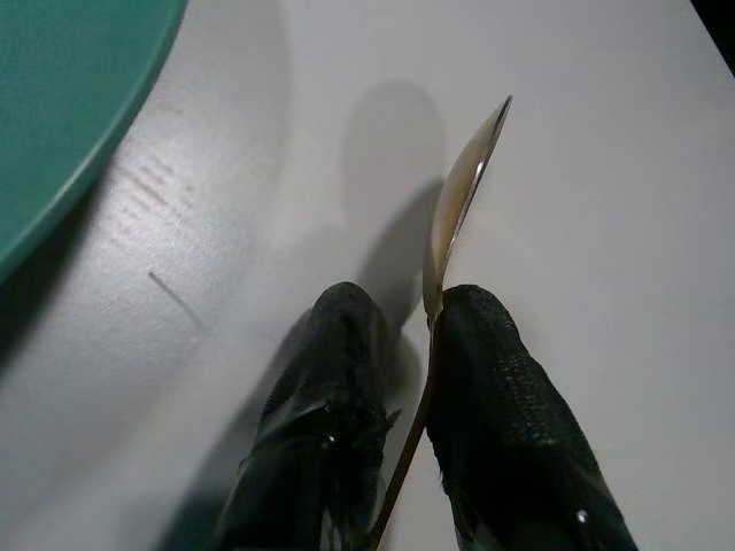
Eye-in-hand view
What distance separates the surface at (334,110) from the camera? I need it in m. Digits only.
0.114
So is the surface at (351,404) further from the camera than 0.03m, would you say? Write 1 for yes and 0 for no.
1
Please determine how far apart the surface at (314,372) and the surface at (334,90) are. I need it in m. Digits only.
0.075
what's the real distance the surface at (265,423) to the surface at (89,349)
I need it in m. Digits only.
0.035
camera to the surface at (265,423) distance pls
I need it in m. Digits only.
0.068
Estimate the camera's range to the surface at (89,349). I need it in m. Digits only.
0.078
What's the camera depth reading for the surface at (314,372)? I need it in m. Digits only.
0.070
